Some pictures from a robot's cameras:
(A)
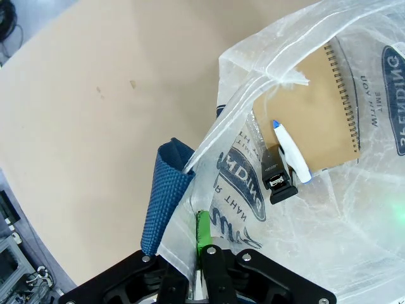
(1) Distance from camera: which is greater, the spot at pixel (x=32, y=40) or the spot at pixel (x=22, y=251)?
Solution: The spot at pixel (x=22, y=251)
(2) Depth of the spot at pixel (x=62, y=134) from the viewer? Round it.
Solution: Approx. 35 centimeters
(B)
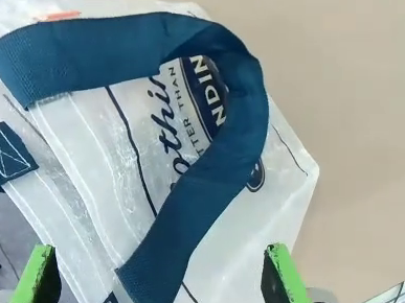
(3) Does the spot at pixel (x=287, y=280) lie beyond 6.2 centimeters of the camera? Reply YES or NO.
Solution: YES
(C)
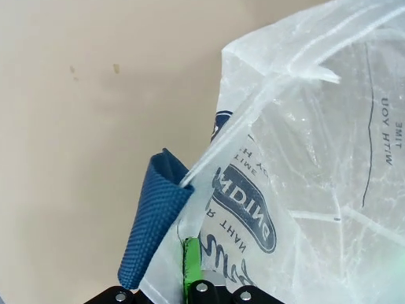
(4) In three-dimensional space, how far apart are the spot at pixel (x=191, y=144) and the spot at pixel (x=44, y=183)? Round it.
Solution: Approx. 21 centimeters
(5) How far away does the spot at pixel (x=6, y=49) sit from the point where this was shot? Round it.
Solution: Approx. 31 centimeters
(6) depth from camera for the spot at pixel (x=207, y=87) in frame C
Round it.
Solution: Approx. 34 centimeters
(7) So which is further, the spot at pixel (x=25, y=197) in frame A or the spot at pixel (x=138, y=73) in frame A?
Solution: The spot at pixel (x=25, y=197) in frame A
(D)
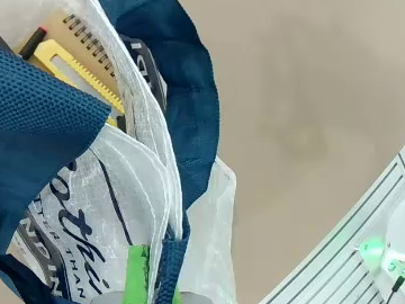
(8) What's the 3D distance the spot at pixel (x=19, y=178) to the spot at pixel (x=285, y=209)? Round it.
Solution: Approx. 37 centimeters
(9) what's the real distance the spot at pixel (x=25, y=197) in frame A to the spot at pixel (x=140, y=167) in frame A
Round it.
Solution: Approx. 29 centimeters
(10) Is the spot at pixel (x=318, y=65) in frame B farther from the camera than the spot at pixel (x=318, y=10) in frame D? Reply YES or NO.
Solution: NO
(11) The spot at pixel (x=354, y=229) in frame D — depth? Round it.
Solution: Approx. 64 centimeters
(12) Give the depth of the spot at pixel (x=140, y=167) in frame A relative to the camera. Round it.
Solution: Approx. 36 centimeters
